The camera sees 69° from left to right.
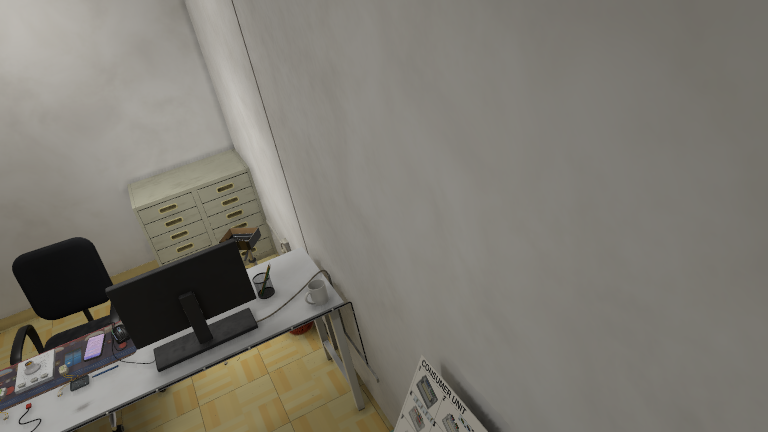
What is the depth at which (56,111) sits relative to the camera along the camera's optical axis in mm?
3703

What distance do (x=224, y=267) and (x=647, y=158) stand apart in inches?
76.77

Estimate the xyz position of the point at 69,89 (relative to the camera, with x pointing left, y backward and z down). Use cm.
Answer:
(207.0, -368.7, -83.3)

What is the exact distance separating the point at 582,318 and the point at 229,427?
2505 millimetres

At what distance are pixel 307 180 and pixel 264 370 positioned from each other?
4.582 ft

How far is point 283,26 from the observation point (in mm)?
1862

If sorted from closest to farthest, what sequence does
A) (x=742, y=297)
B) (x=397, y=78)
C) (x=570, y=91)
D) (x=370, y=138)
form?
1. (x=742, y=297)
2. (x=570, y=91)
3. (x=397, y=78)
4. (x=370, y=138)

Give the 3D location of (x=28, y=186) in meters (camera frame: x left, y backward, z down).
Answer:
(2.414, -3.803, -0.200)

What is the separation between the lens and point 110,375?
2.369m

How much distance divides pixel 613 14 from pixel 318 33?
1.074 m

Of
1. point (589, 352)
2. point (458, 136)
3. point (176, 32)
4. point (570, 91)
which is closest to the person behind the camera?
point (570, 91)

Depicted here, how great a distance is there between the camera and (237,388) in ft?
10.416

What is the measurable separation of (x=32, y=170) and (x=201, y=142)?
111.5 cm

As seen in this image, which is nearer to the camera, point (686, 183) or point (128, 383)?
point (686, 183)

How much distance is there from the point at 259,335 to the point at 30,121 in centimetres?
244.2

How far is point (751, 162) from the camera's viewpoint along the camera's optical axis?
0.553 meters

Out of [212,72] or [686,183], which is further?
[212,72]

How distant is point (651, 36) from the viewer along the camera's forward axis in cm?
60.2

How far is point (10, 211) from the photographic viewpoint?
3.814m

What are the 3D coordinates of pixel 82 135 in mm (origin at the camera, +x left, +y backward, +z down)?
(2061, -3828, -550)

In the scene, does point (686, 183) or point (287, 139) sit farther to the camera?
point (287, 139)

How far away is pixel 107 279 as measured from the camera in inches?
124.37

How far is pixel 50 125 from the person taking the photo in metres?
3.719
